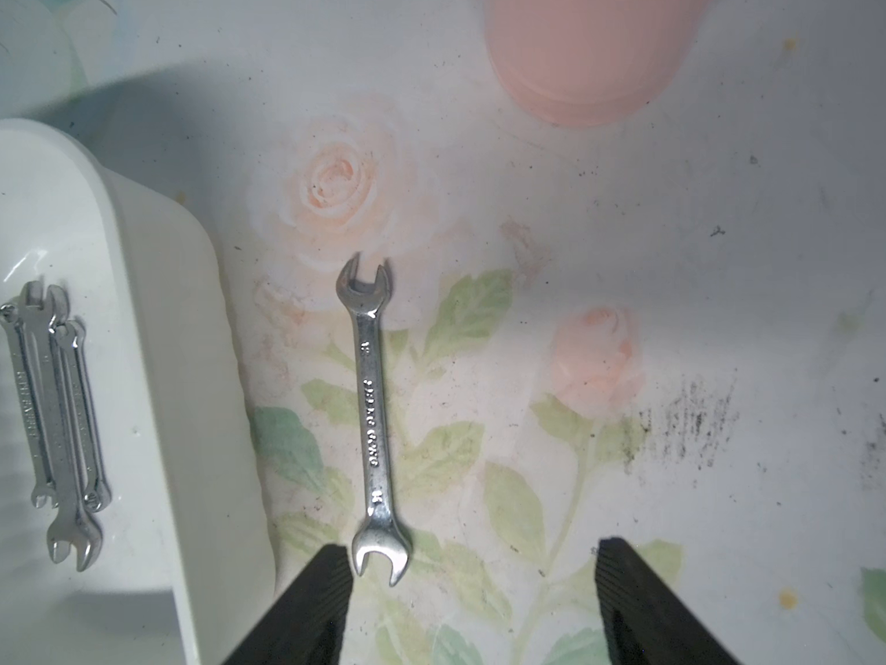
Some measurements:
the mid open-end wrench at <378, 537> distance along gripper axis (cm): 6.8
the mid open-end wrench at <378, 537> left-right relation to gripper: left
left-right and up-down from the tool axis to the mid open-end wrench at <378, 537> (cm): left by 4.2, then down by 8.4
